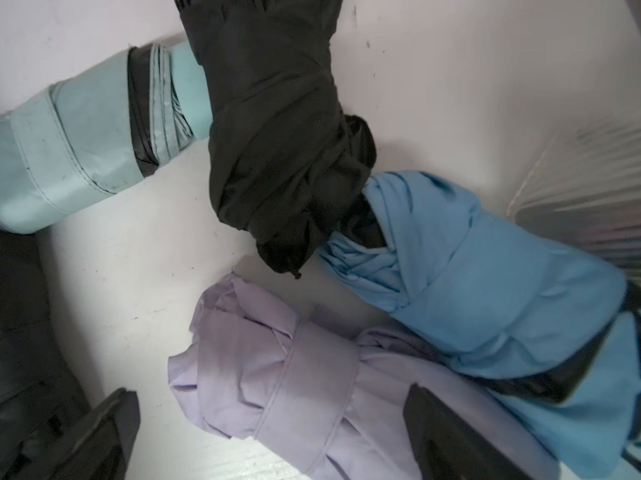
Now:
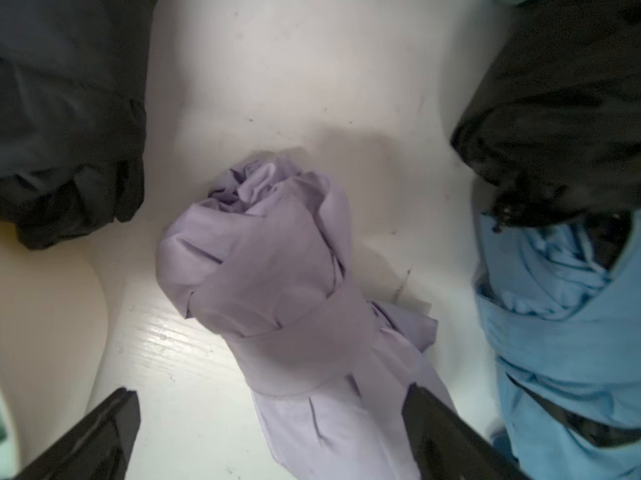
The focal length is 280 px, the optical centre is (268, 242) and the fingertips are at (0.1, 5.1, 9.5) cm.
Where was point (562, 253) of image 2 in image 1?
[349, 258]
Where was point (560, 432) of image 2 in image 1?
[524, 405]
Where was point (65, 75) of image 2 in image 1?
out of view
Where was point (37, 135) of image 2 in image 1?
out of view
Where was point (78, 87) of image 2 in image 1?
[3, 405]
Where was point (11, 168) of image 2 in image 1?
out of view
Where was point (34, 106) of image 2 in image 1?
out of view
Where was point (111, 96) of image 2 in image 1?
[23, 393]
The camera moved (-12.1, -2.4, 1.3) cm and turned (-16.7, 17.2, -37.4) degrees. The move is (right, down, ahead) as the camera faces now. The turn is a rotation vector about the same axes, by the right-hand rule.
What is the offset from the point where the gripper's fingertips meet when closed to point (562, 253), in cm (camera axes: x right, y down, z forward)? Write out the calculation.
Same point in image 1: (349, 258)
Lens distortion: small
Corrected for the turn = (349, 258) rotated by (16.7, -17.2, 37.4) degrees = (268, 200)
Shift in x = 268 - 562 = -294 px
Pixels from centre = 268 - 268 = 0 px
Depth = (focal length * move right - pixels from centre * move ahead) / shift = (280 * (-12.1) - 0 * 1.3) / (-294) = (-3388 - 0) / (-294) = -3388 / (-294) = 11.5 cm
Right of the camera = (x - centre x) * depth / focal length = (562 - 268) * 11.5 / 280 = 12.1 cm
Down from the camera = (y - centre y) * depth / focal length = (253 - 242) * 11.5 / 280 = 0.5 cm
Offset = (right, down, depth) - fingertips = (12.1, 0.5, 11.5) - (0.1, 5.1, 9.5) = (12.0, -4.6, 2.0) cm
Is that point where the fingertips would close? no
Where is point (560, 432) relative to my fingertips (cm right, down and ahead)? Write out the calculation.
Same point in image 1: (524, 405)
Lens distortion: small
Corrected for the turn = (524, 405) rotated by (16.7, -17.2, 37.4) degrees = (298, 364)
Shift in x = 298 - 560 = -262 px
Pixels from centre = 298 - 268 = 30 px
Depth = (focal length * move right - pixels from centre * move ahead) / shift = (280 * (-12.1) - 30 * 1.3) / (-262) = (-3388 - 39) / (-262) = -3427 / (-262) = 13.1 cm
Right of the camera ≈ 13.8 cm
Down from the camera ≈ 8.4 cm
Offset = (right, down, depth) - fingertips = (13.8, 8.4, 13.1) - (0.1, 5.1, 9.5) = (13.7, 3.3, 3.6) cm
Is that point where the fingertips would close? no
